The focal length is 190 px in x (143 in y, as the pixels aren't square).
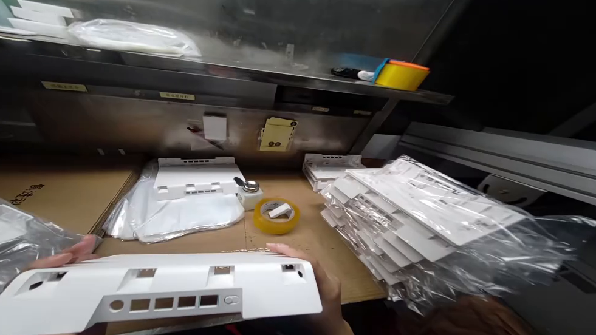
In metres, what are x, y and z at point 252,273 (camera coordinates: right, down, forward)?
(-0.040, 0.123, 0.155)

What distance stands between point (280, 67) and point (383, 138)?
609 millimetres

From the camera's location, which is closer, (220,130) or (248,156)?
(220,130)

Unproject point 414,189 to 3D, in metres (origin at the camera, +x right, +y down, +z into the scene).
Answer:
(0.226, 0.059, 0.408)

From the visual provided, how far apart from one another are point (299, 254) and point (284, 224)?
231mm

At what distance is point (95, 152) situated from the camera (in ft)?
1.59

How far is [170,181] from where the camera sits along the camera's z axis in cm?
44.6

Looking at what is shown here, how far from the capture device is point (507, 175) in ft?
1.90

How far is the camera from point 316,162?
0.69m

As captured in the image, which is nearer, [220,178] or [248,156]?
[220,178]

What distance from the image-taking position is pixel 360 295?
36.2cm

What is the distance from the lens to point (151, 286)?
0.13 meters

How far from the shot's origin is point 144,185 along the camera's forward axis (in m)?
0.46

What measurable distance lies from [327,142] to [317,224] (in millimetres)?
372

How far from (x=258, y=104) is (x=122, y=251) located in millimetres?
587

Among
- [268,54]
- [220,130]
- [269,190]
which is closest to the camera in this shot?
[268,54]

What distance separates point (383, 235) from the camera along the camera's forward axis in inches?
13.97

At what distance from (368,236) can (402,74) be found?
0.44 m

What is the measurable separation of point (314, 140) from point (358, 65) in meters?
0.28

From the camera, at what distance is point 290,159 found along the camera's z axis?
2.321 feet

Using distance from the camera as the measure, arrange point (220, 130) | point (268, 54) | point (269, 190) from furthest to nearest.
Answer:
point (269, 190)
point (220, 130)
point (268, 54)

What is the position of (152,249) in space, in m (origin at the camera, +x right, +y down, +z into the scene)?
(-0.293, 0.220, 0.335)
